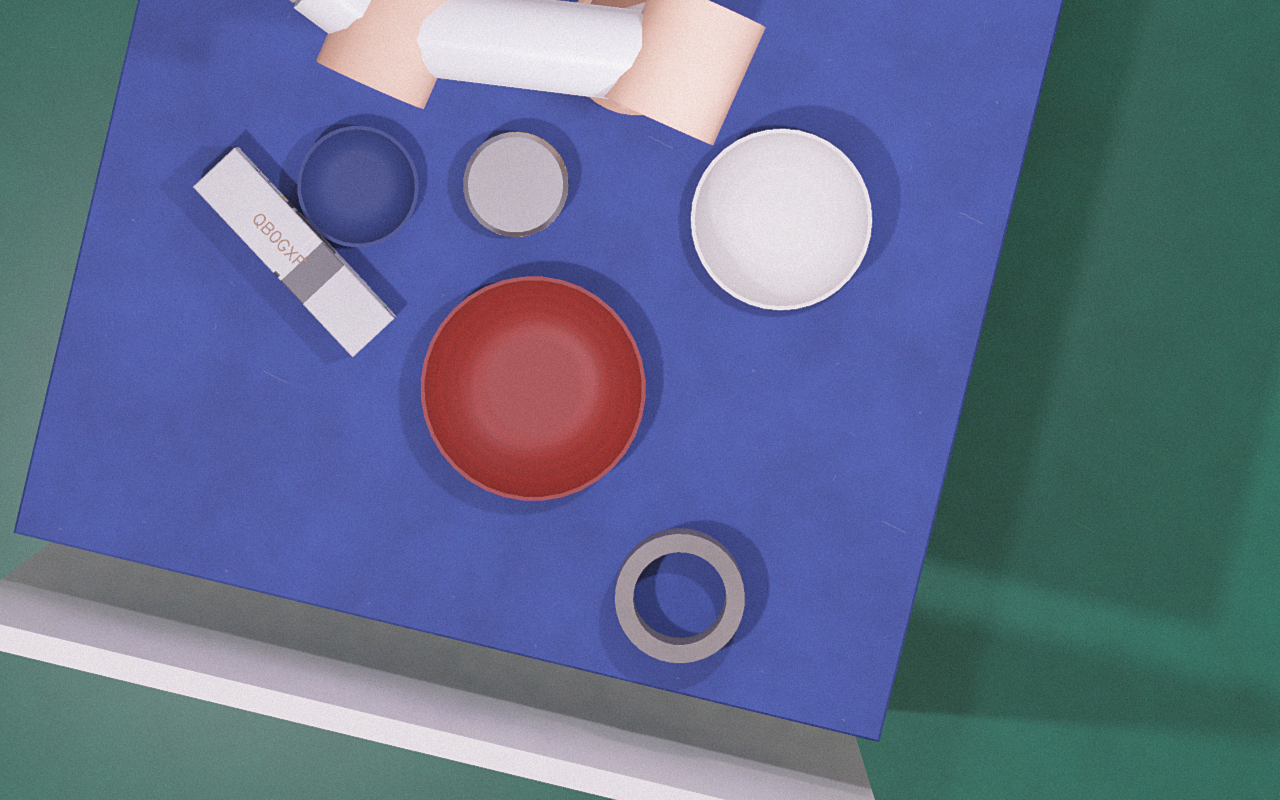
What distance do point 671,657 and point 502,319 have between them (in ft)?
1.011

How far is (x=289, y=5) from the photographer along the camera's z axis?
3651 mm

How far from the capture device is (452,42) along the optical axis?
131.48 inches

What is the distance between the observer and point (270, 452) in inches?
144.77

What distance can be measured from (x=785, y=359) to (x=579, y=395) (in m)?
0.171

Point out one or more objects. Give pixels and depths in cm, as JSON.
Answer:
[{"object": "can", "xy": [516, 184], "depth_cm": 362.6}]

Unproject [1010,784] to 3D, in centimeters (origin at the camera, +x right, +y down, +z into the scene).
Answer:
(36.6, 38.0, 442.6)

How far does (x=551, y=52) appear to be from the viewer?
10.907 ft

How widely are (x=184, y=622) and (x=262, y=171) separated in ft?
1.306

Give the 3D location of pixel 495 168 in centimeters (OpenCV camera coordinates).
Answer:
(-11.7, -18.7, 362.5)

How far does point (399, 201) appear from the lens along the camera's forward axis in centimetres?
365.3

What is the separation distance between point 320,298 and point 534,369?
0.610ft

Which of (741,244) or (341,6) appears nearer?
(341,6)

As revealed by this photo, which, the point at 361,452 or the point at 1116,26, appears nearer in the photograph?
the point at 361,452

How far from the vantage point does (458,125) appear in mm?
3658

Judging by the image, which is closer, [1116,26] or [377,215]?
[377,215]

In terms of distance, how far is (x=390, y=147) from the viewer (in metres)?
3.644

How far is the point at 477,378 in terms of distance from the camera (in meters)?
3.668
